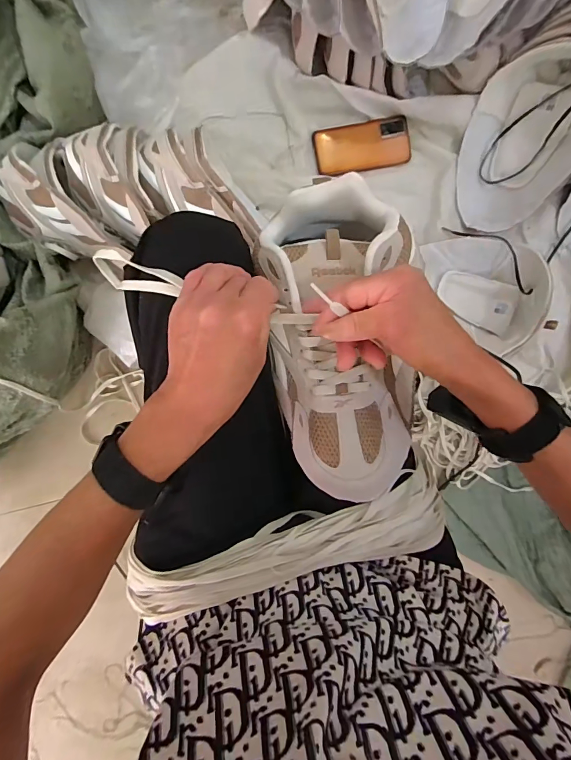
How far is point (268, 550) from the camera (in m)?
0.335
